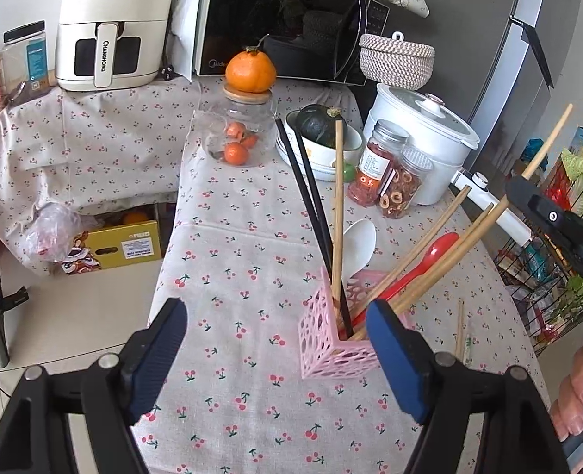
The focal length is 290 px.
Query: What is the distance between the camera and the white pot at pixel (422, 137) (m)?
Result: About 0.426 m from the camera.
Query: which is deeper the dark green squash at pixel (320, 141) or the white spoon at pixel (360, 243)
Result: That's the dark green squash.
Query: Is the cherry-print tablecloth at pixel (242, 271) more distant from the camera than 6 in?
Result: yes
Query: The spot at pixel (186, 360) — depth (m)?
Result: It's 0.246 m away.
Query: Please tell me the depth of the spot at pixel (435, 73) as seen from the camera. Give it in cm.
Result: Around 63.9 cm.
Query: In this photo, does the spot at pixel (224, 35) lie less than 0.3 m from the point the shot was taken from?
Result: no
